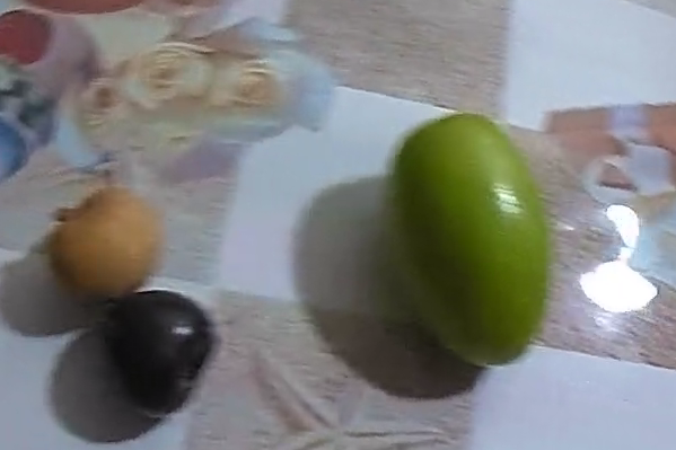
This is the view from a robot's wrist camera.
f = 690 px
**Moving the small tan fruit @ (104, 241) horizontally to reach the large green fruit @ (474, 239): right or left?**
Right.

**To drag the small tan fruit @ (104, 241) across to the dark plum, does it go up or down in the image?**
Down.

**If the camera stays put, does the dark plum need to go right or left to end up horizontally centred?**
Right.

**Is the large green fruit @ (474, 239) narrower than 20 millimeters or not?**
No.

